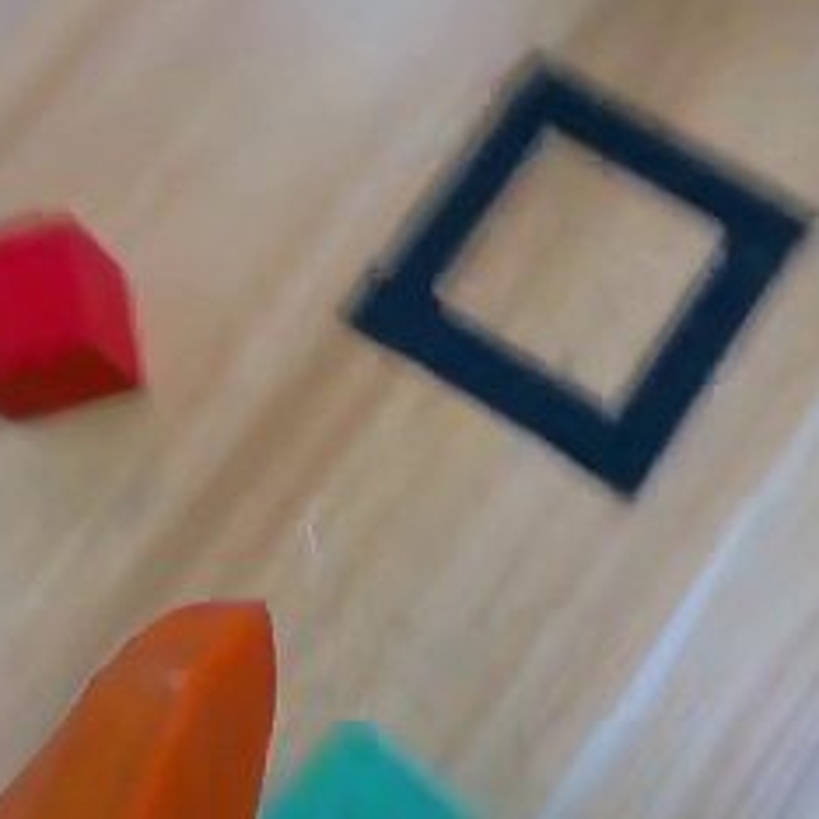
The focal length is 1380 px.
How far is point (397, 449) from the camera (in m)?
0.391
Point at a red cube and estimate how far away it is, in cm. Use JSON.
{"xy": [36, 316], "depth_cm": 36.4}
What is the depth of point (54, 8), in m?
0.433
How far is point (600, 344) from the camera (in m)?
0.393
